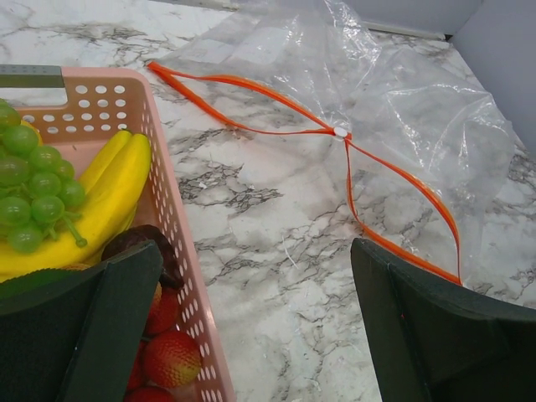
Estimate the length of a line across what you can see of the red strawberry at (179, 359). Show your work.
Actual size ≈ 3.7 cm
Opposite edges: (143, 359), (200, 359)
Size in the image = 200 - 143 = 57 px
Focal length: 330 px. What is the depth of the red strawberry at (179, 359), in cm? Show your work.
Depth = focal length × actual size / size in the image = 330 × 3.7 / 57 = 21.4 cm
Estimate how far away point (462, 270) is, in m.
0.421
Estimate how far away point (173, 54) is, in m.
0.423
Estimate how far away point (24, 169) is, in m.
0.209
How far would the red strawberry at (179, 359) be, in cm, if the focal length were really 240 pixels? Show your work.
Depth = focal length × actual size / size in the image = 240 × 3.7 / 57 = 15.6 cm
